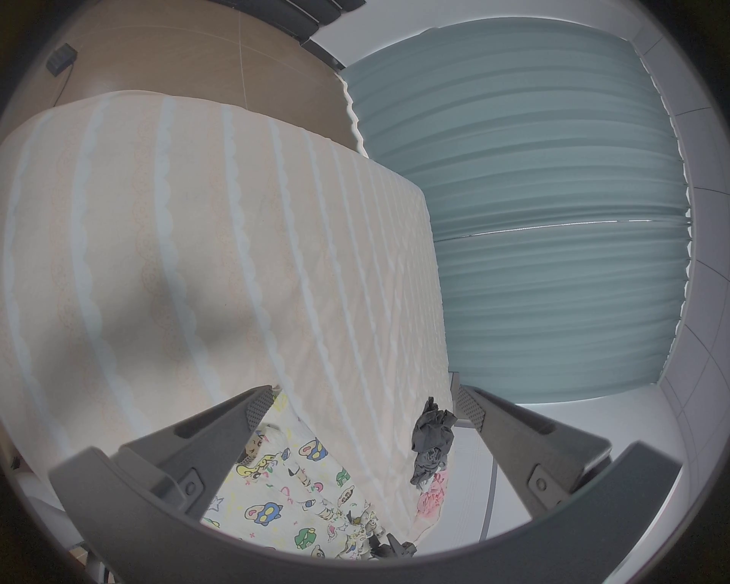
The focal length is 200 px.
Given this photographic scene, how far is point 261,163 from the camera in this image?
0.686 ft

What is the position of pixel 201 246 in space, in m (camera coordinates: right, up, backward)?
(-0.154, 0.042, -0.150)

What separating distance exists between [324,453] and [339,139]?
5.245ft

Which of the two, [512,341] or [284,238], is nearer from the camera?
[284,238]

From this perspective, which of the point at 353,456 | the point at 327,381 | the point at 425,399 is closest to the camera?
the point at 327,381

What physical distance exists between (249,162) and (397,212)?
0.525 metres

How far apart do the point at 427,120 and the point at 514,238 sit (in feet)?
3.406

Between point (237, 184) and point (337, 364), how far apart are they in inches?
11.40

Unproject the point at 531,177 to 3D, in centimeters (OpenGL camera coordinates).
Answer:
(108.9, 75.0, -92.9)

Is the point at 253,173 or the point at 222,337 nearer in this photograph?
the point at 222,337

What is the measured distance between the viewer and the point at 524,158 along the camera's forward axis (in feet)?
2.957

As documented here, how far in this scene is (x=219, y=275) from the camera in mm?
166

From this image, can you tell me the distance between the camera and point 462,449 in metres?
1.278

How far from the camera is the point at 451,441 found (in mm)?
769

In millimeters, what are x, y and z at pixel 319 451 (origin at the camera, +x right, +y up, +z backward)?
(-63, -219, -221)

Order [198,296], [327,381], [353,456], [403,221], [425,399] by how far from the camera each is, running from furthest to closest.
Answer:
[425,399], [403,221], [353,456], [327,381], [198,296]

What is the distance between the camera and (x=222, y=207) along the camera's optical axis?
0.169 m

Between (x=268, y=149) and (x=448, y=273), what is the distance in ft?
4.790

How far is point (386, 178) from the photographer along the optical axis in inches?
23.28

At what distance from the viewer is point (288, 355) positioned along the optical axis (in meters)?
0.230

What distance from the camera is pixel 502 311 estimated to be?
134.2cm

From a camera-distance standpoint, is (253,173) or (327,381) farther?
(327,381)

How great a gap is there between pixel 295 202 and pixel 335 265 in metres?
0.119
